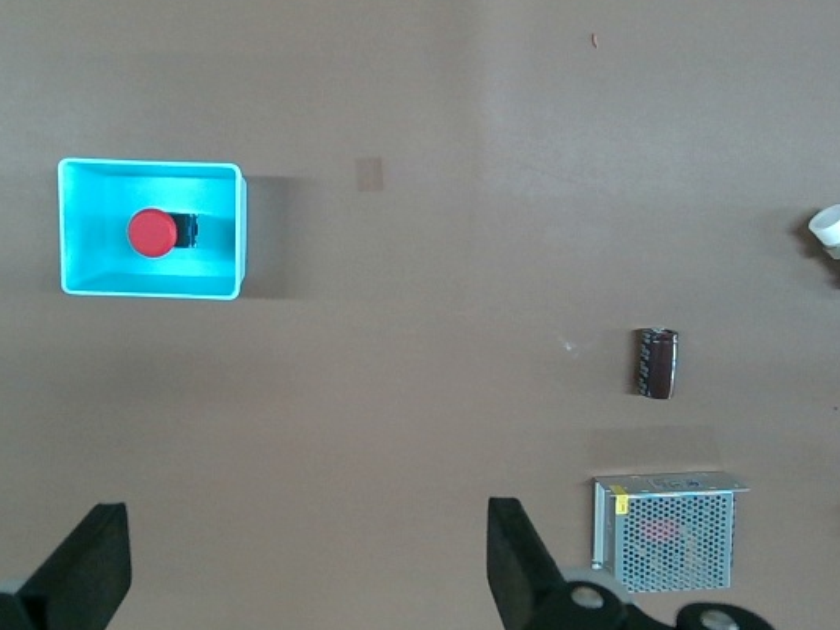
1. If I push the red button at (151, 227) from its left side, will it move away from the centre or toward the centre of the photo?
Toward the centre.
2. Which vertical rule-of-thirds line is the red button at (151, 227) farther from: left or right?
Right.
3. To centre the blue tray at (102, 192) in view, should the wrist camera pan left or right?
Left.
